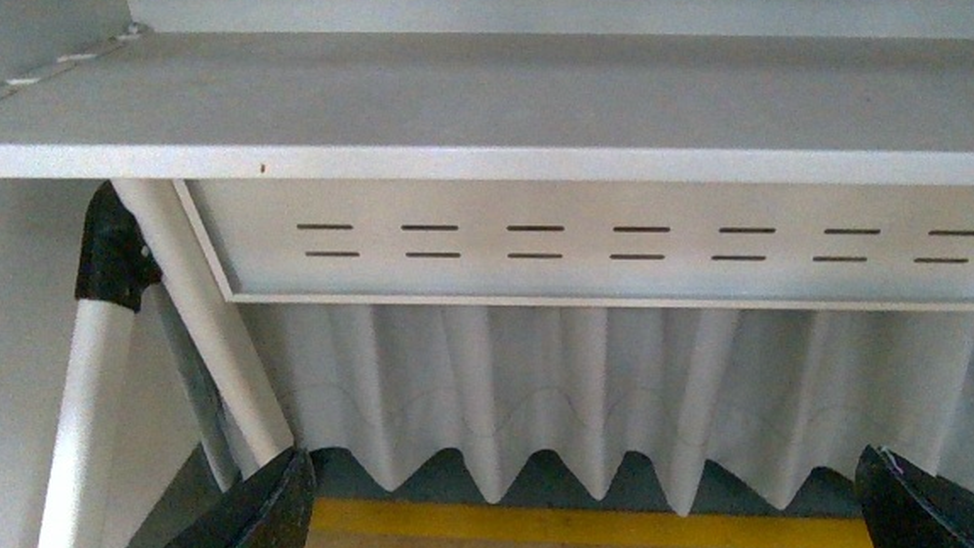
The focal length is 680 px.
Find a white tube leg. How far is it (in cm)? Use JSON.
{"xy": [78, 453], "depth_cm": 48.4}
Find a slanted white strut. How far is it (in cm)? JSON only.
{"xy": [207, 333], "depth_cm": 59.1}
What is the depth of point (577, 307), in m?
0.65
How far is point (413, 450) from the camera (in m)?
0.81
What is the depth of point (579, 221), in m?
0.58
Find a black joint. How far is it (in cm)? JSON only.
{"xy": [116, 250], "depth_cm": 55.5}
